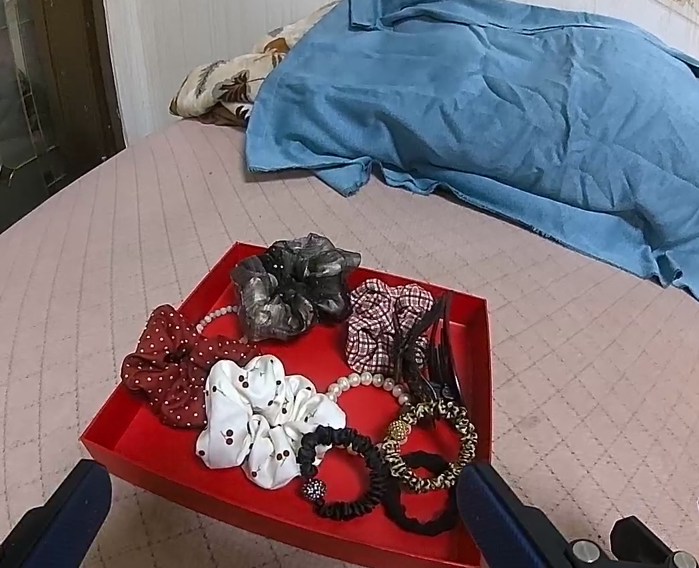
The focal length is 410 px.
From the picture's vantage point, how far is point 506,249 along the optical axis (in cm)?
49.8

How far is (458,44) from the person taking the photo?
2.046 ft

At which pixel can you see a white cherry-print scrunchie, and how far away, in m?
[256, 425], 0.215 m

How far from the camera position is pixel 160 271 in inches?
15.17

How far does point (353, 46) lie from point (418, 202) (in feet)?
1.179

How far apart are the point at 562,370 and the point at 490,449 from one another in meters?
0.163

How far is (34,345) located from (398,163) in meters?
0.555

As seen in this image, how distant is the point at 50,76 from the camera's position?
734 millimetres

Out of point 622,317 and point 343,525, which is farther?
point 622,317

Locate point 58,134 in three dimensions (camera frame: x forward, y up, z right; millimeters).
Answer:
(824, 429, -728)

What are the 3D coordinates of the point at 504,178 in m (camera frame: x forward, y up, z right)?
(0.583, 0.165, 0.239)

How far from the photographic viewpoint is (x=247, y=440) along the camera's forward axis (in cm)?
20.7

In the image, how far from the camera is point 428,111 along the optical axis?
0.566 meters

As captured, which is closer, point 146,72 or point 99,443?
point 99,443

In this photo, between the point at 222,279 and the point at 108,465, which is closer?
the point at 108,465

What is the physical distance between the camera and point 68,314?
12.62 inches

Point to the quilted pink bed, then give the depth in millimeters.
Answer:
[621,405], 313 millimeters

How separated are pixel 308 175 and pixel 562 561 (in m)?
0.588

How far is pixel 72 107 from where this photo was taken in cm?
83.7

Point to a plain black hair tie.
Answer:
(422, 513)
